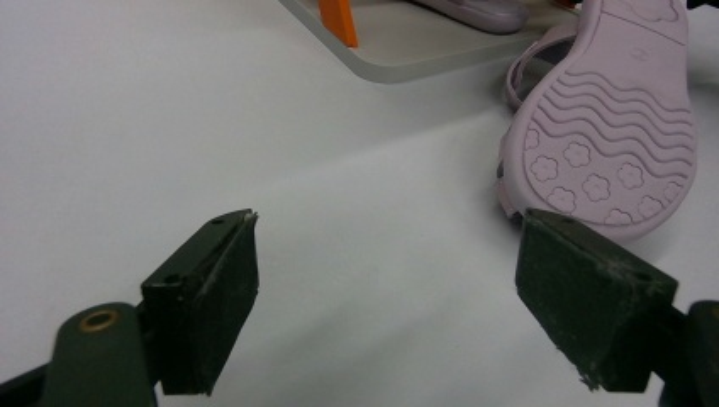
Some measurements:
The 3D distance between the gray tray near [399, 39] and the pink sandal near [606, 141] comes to 0.17 metres.
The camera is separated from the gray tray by 0.26 metres.
